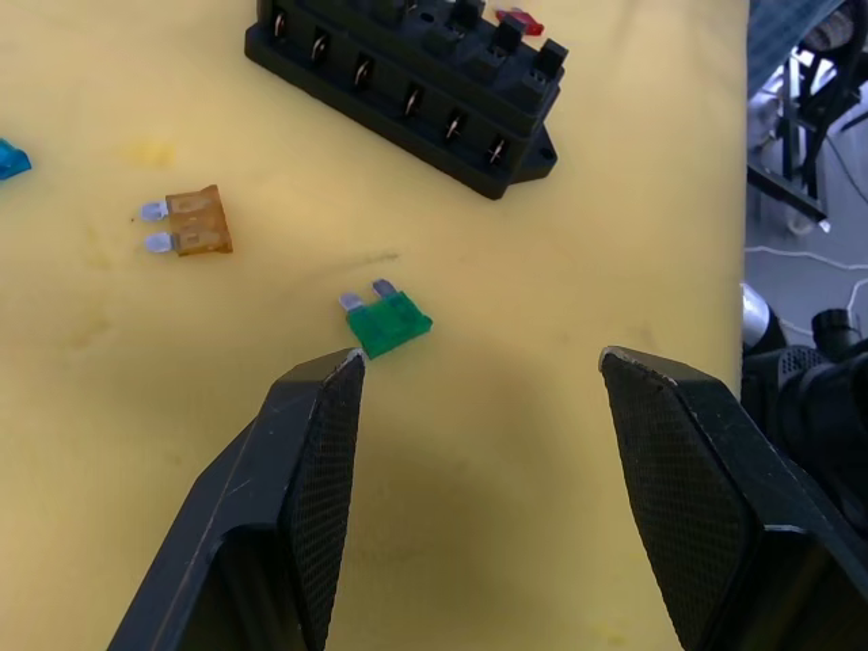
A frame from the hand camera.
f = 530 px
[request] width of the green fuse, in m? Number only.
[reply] 0.017
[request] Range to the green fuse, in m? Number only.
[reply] 0.127
